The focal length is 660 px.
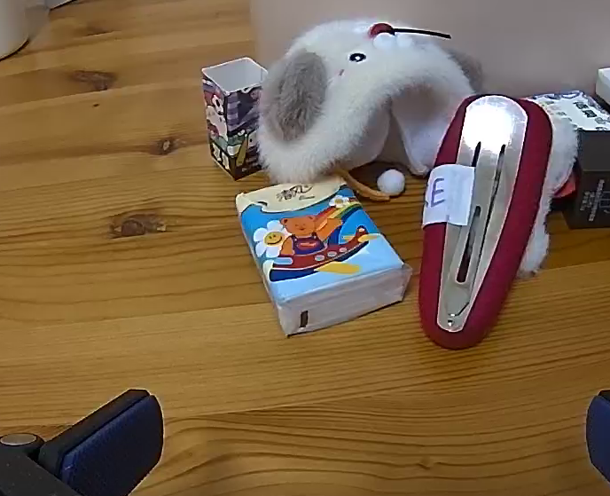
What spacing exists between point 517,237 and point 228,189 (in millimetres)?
138

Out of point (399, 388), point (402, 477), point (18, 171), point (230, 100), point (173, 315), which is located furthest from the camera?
point (18, 171)

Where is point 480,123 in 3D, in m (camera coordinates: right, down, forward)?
(0.067, -0.048, 0.247)

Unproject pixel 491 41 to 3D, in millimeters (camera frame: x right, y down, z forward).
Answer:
(90, -101, 303)

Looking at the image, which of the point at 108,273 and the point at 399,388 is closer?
the point at 399,388

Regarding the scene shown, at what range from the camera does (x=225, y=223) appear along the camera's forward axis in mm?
290

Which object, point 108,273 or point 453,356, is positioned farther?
point 108,273

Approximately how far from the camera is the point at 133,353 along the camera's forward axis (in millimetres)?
237

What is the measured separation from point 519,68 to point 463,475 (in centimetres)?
21.2

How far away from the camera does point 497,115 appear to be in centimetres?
24.5

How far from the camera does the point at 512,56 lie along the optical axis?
30.9 centimetres

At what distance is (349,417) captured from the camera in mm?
211

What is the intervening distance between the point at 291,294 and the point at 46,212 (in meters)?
0.148

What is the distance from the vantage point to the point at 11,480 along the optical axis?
85 mm

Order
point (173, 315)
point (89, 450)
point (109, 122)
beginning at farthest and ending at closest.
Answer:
point (109, 122) > point (173, 315) > point (89, 450)

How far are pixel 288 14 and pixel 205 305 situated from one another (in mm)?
142

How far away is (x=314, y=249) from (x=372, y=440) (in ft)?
0.238

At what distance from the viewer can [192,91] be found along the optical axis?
38.4 cm

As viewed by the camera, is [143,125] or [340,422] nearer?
[340,422]

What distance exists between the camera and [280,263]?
236mm

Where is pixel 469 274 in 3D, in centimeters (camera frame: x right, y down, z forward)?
(5.7, 0.9, 22.5)

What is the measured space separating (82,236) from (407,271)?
5.86 inches

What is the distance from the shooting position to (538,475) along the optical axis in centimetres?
18.8
